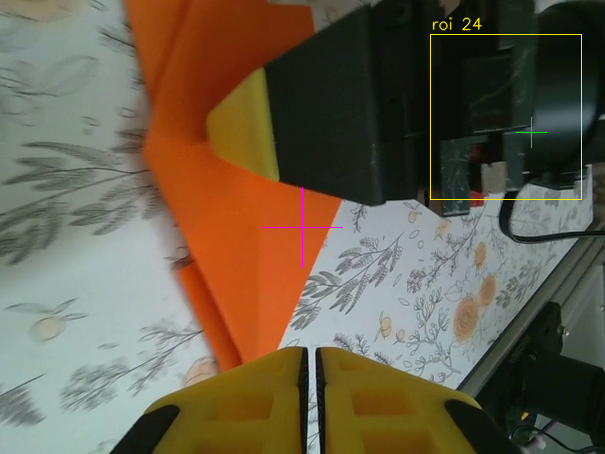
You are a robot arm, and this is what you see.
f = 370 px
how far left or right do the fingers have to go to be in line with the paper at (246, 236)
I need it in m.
0.030m to the left.

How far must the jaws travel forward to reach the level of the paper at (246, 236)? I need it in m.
0.082m.

